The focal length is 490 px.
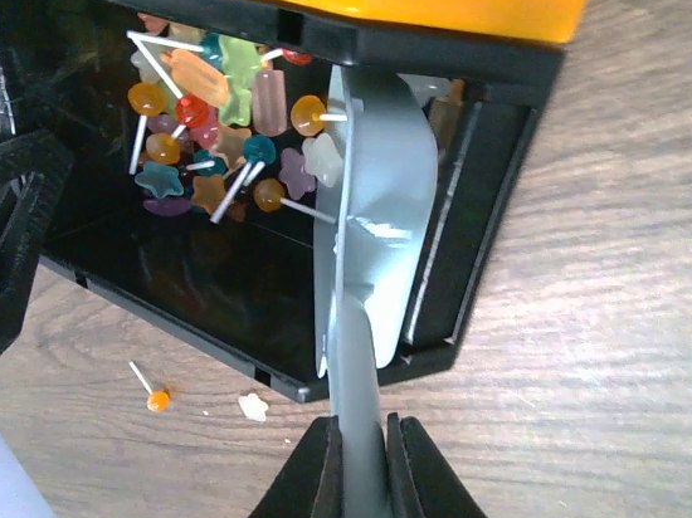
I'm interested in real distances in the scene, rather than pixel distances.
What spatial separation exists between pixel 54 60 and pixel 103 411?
1.070 feet

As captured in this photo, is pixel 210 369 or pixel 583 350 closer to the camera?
pixel 583 350

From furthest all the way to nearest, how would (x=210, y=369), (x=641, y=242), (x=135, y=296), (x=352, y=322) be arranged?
(x=210, y=369) → (x=135, y=296) → (x=641, y=242) → (x=352, y=322)

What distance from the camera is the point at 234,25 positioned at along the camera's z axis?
0.385 ft

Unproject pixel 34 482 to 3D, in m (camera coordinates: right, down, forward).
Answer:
(-0.371, 0.266, 0.582)

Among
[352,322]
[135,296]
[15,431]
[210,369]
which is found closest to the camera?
[352,322]

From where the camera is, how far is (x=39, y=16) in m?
0.176

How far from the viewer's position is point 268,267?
21.7cm

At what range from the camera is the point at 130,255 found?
213 mm

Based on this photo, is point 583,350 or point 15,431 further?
point 15,431

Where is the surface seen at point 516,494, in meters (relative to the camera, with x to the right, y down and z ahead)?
(0.087, 0.121, 0.245)

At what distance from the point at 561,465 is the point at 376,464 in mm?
185

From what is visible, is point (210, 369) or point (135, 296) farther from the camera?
point (210, 369)

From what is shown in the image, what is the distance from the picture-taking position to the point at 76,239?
0.215 metres

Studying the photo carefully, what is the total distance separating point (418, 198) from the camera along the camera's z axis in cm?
11.2

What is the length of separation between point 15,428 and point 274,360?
520 millimetres

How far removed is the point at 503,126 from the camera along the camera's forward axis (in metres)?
0.131

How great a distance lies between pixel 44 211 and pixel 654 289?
0.765 feet

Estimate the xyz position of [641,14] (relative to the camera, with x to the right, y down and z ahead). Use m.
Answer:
(0.089, -0.073, 0.145)

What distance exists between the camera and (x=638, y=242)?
0.171 metres

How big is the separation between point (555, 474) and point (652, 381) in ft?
0.232

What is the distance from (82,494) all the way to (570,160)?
1.930ft

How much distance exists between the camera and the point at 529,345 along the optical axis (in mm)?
208
